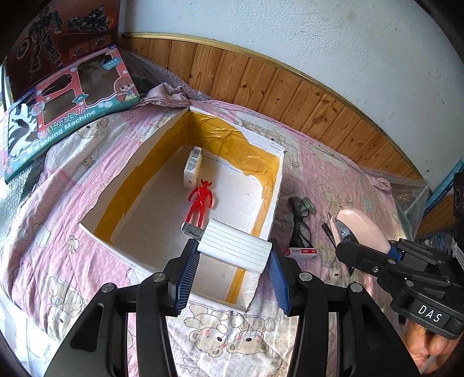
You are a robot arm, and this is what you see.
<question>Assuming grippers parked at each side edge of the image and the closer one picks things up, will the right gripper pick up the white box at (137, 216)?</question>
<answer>no</answer>
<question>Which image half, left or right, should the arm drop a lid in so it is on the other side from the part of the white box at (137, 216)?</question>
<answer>right</answer>
